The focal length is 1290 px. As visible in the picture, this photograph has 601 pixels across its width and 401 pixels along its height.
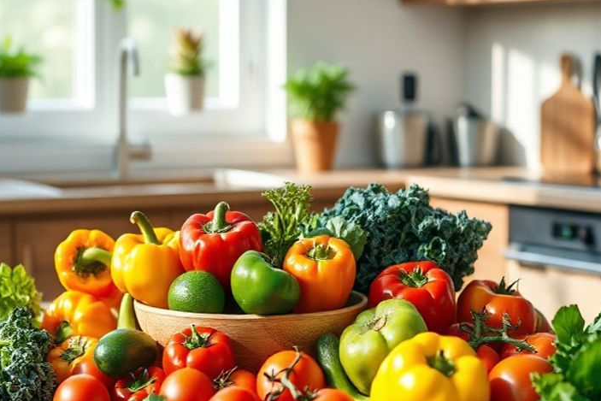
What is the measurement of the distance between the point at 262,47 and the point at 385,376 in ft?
11.6

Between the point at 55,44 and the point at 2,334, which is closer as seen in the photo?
the point at 2,334

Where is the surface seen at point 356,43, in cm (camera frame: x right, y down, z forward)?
(21, -59, 480)

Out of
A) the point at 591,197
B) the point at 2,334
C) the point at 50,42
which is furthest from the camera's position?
the point at 50,42

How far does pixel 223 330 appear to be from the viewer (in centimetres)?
139

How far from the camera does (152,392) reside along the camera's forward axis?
1.34m

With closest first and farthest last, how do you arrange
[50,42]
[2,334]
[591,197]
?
1. [2,334]
2. [591,197]
3. [50,42]

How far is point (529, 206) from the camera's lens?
3.72 metres

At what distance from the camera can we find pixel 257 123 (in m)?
4.75

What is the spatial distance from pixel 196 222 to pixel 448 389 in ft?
1.24

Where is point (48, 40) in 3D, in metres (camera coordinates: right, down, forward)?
(-0.86, -0.54, 4.36)

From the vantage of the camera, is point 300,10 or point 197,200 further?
point 300,10

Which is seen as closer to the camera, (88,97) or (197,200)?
(197,200)

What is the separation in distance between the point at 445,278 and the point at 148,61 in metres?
3.24

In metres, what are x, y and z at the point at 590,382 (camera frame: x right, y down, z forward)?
(0.27, 0.17, 1.20)

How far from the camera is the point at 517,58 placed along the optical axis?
4.75m

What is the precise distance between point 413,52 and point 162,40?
98 cm

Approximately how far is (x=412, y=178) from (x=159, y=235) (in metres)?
2.70

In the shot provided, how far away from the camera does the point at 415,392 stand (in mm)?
1238

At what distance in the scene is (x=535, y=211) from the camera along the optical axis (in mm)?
3695

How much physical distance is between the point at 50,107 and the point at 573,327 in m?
3.32

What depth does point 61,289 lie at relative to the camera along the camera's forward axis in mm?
3563

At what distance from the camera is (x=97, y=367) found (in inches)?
54.4
